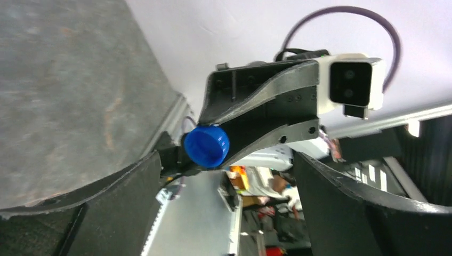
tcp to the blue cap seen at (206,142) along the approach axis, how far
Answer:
12 mm.
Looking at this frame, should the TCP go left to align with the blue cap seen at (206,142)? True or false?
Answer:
True.
